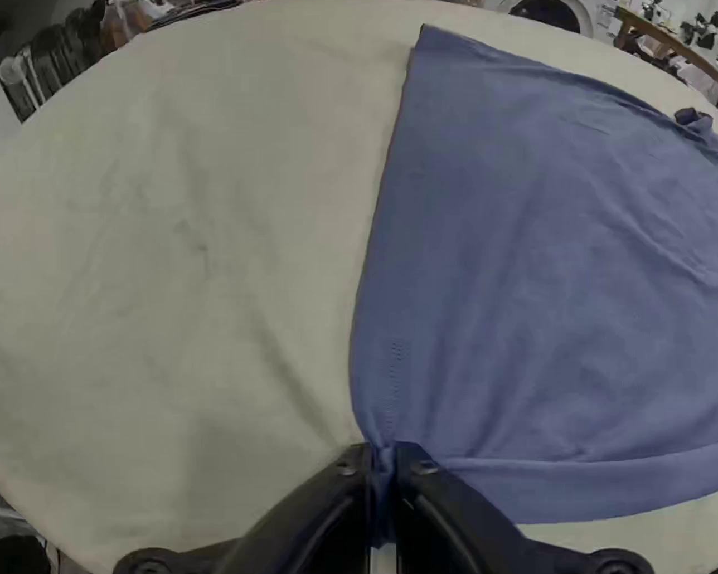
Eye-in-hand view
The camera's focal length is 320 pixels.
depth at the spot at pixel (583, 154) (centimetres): 19.5
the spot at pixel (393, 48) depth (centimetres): 30.3
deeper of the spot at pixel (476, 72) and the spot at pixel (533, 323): spot at pixel (476, 72)
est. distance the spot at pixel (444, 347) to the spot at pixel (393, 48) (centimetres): 34.3
